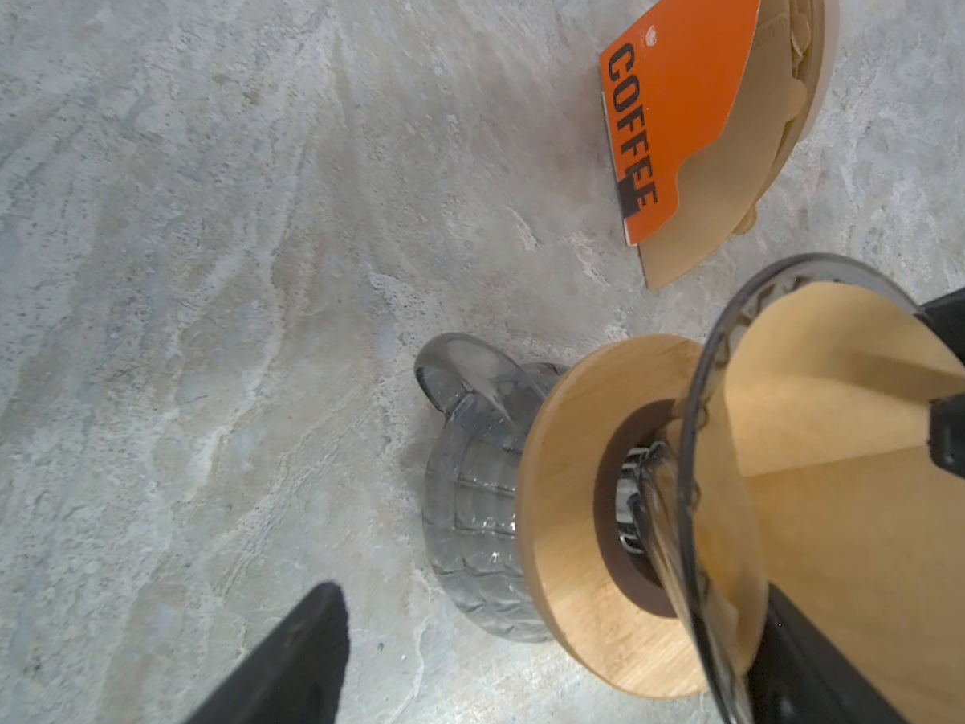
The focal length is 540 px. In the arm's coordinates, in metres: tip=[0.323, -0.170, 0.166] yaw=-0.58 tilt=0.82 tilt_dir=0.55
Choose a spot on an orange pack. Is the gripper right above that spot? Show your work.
Orange pack: at (694, 81)
Going straight down, the gripper lands at: (390, 517)
Error right in the image ≈ 0.121 m
Error up in the image ≈ 0.189 m
Image right, in the arm's axes = (cos(yaw), sin(yaw)) = (cos(-0.58), sin(-0.58)) = (0.836, -0.548)
Image up, in the arm's axes = (-sin(yaw), cos(yaw)) = (0.548, 0.836)
Move = error right × image right + error up × image up = 0.121 × (0.836, -0.548) + 0.189 × (0.548, 0.836) = (0.205, 0.092) m
Target = tip + move = (0.323, -0.170) + (0.205, 0.092) = (0.528, -0.078) m
Distance to move = √(0.205² + 0.092²) = 0.225 m
Lined up (within 0.02 m)? 0.225 ≥ 0.02, so no
